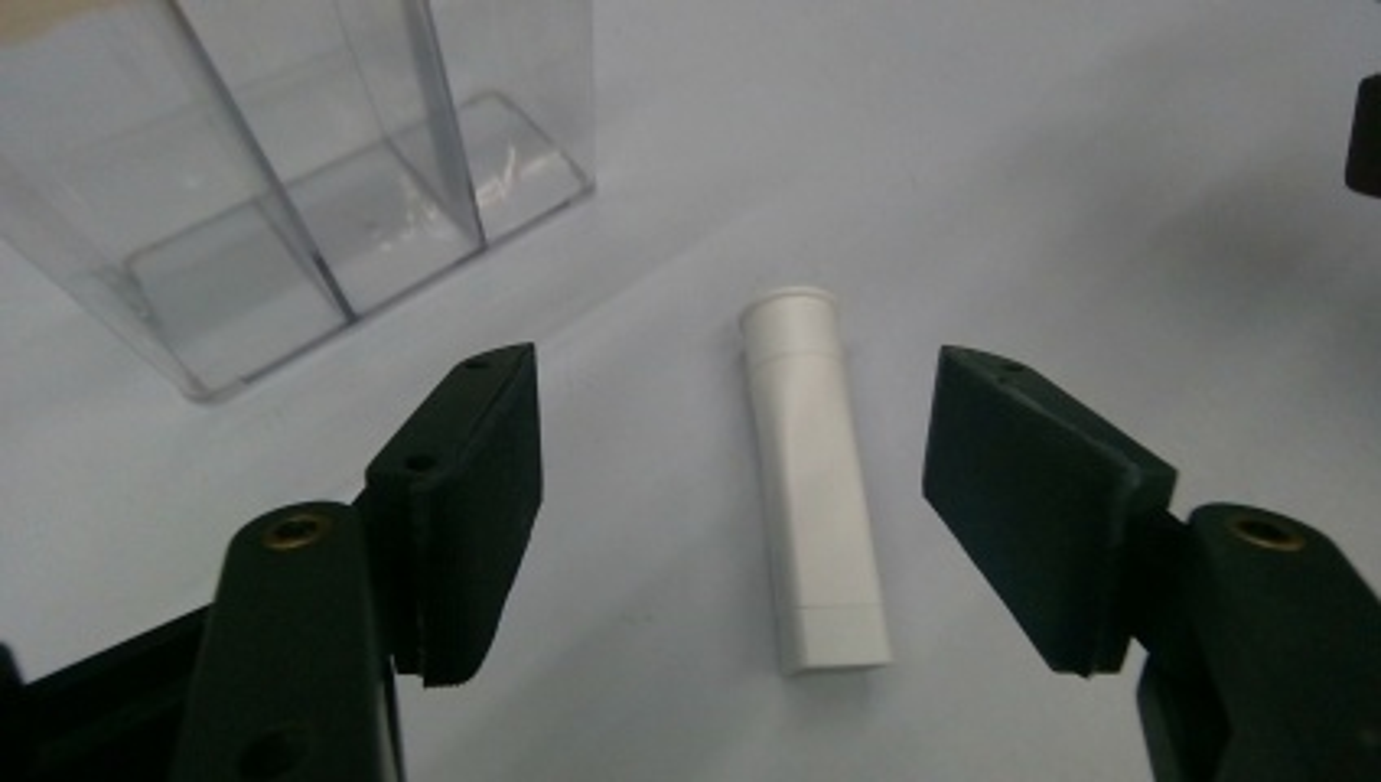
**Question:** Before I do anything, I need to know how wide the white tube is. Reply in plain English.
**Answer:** The white tube measures 2.1 centimeters across.

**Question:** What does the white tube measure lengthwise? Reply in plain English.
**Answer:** Taking its longest dimension, the white tube measures about 8.8 centimeters.

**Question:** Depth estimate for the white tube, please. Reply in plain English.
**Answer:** In this image, the depth of the white tube is roughly 14.4 centimeters.

